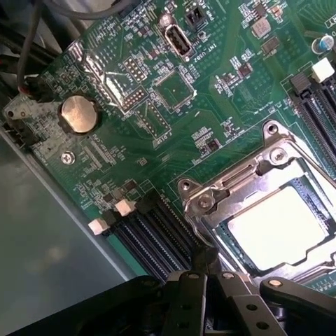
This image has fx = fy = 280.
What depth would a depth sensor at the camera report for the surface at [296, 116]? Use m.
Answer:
0.138
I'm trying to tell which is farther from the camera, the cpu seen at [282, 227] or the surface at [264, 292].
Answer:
cpu seen at [282, 227]
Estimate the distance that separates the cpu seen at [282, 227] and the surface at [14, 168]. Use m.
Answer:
0.154
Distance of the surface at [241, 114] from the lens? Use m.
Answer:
0.142
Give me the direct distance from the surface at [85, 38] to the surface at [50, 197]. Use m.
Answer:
0.090
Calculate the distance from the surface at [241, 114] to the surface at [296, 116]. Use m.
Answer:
0.028
